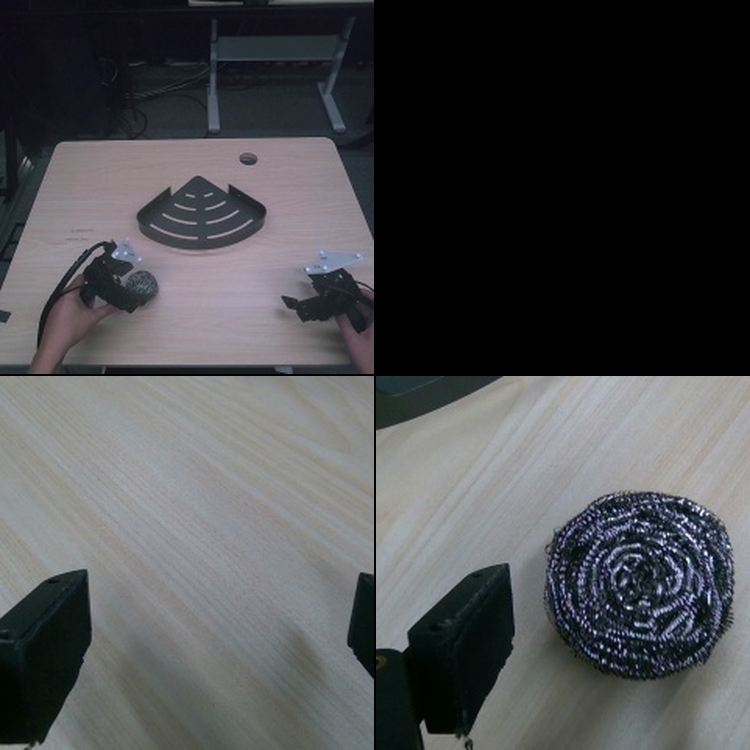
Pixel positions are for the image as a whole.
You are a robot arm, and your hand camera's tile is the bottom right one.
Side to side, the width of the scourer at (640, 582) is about 0.053 m.
